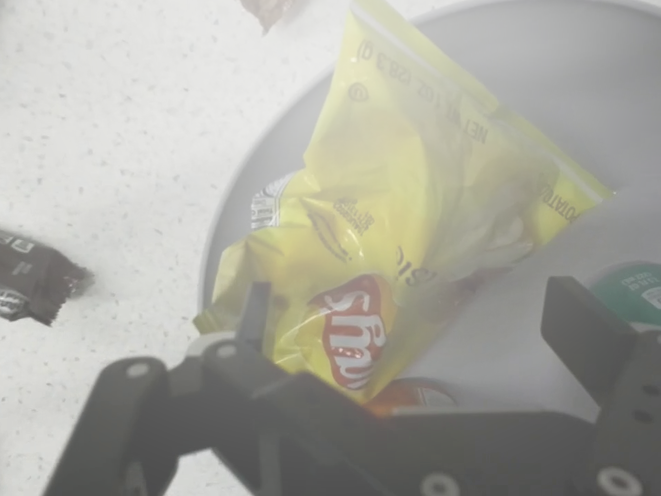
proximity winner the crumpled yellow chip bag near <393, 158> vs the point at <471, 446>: The point at <471, 446>.
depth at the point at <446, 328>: 9.5 inches.
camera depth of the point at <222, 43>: 7.3 inches.
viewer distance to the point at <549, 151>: 7.0 inches.
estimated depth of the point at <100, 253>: 8.5 inches.
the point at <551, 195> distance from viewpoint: 7.0 inches.
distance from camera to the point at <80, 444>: 3.4 inches.
